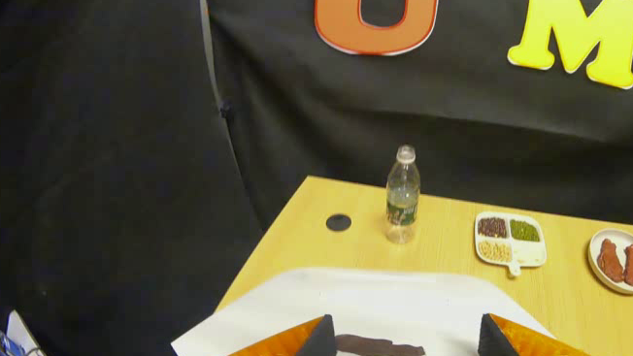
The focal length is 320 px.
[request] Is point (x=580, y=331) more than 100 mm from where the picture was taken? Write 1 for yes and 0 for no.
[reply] 1
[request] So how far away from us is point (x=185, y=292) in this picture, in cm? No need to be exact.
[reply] Point (x=185, y=292) sits about 87 cm away.
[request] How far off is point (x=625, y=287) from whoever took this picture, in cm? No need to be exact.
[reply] Point (x=625, y=287) sits about 33 cm away.
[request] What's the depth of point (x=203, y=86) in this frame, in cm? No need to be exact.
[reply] Around 77 cm.
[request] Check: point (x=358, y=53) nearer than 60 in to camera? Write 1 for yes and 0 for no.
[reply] 1
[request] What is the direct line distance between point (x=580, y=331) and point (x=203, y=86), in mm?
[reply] I get 1040 mm.
